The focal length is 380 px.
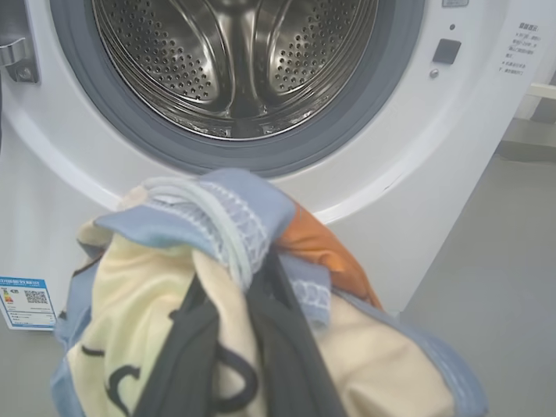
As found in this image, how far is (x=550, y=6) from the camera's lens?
337 mm

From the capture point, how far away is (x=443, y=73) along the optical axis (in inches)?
14.99

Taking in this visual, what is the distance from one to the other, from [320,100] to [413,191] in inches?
5.84

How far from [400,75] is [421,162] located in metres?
0.10

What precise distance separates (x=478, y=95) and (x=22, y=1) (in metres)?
0.42

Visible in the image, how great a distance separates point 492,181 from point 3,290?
1.24 m

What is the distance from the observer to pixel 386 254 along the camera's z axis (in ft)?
1.66

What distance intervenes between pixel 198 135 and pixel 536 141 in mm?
1372

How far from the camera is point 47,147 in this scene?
357mm

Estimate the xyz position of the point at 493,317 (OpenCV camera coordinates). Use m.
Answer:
(0.388, 0.197, 0.734)

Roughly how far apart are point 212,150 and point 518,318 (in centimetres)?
66.4

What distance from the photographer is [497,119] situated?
0.40m

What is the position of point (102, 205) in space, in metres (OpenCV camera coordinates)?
(-0.188, -0.002, 0.397)

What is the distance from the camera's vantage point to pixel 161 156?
393mm

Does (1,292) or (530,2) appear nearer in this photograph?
(530,2)

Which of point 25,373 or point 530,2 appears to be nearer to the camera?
point 530,2

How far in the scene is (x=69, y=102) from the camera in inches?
13.40

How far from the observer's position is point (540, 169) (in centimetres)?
131.5

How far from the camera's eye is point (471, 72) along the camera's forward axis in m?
0.38

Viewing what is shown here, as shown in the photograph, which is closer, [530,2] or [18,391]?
[530,2]

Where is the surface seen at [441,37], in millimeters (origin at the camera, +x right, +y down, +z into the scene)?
(152, -160, 358)
